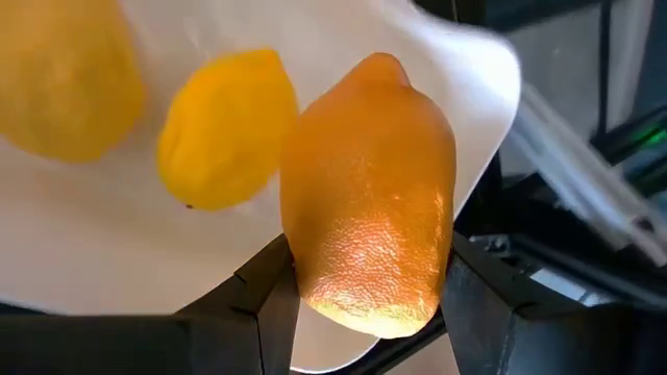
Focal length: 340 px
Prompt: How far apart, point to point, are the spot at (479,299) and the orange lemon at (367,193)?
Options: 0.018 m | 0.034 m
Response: 0.034 m

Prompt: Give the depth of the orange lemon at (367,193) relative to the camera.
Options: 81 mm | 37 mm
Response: 81 mm

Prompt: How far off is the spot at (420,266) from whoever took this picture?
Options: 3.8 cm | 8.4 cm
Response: 8.4 cm

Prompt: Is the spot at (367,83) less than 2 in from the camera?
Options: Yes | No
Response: No

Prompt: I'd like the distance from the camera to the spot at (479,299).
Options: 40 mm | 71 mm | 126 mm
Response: 71 mm

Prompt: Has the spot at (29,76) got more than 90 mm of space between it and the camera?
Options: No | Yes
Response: Yes

